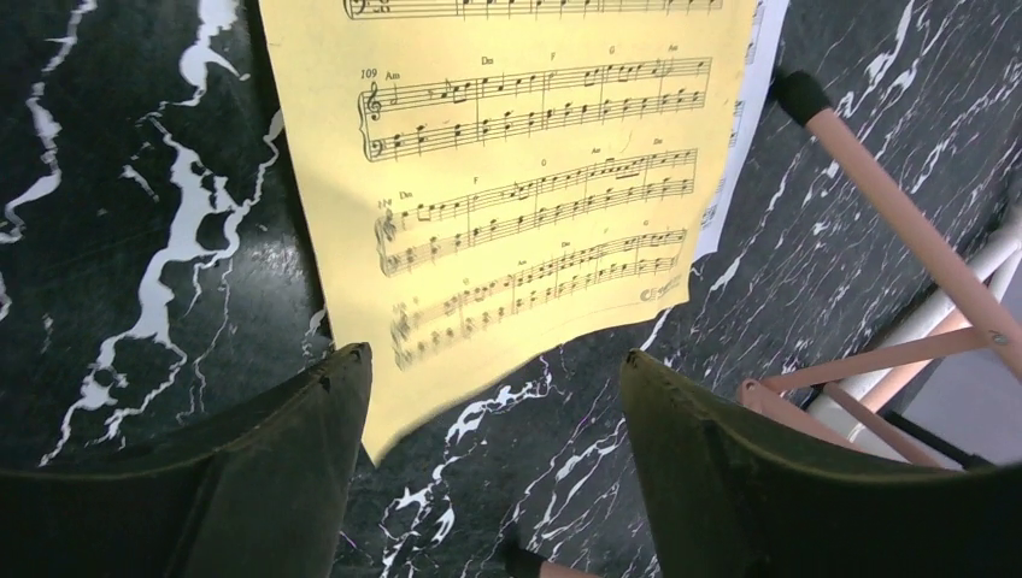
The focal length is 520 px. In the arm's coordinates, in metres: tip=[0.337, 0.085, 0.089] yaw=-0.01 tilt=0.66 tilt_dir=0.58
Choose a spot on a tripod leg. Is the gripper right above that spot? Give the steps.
Tripod leg: at (904, 229)
Where the gripper would land: (397, 264)
Gap right in the image ≈ 0.220 m
Gap up in the image ≈ -0.005 m (measured in the arm's xy plane; from this camera angle, the point appears above the landing spot)
Image right, in the arm's axes = (cos(yaw), sin(yaw)) = (cos(-0.01), sin(-0.01)) = (1.000, -0.010)
Image up, in the arm's axes = (-sin(yaw), cos(yaw)) = (0.010, 1.000)
Move = gap right × image right + gap up × image up = 0.220 × (1.000, -0.010) + (-0.005) × (0.010, 1.000) = (0.220, -0.007) m
Goal = tip + move = (0.337, 0.085) + (0.220, -0.007) = (0.557, 0.078) m
Distance to move = √(0.220² + (-0.007)²) = 0.220 m
Lined up (within 0.02 m)? 0.220 ≥ 0.02, so no
